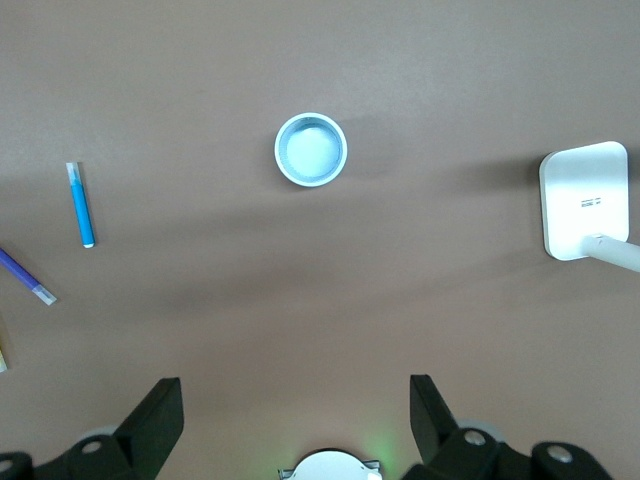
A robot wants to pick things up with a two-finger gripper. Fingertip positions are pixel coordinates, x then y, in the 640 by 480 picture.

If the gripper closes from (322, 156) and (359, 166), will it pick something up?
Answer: Yes

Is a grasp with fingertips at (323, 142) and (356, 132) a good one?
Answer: Yes

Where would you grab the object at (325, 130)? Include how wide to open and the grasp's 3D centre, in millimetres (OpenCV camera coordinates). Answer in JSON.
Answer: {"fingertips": [[289, 114], [293, 184]], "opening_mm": 90, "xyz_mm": [-40, -119, 507]}

